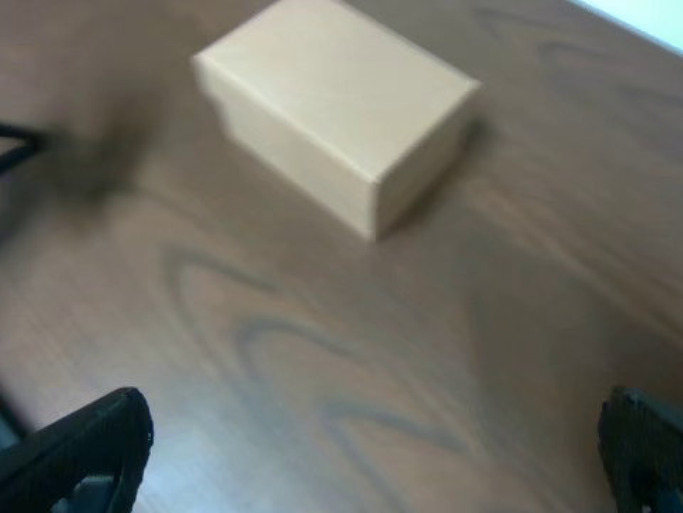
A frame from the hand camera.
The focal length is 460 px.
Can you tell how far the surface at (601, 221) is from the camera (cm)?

42.5 centimetres

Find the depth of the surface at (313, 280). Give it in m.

0.409 metres

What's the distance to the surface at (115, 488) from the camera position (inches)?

3.4 inches

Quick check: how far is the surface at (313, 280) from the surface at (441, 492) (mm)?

196 millimetres

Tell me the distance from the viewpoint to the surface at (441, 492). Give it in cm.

33.2 centimetres

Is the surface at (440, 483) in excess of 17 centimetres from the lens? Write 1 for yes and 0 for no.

1

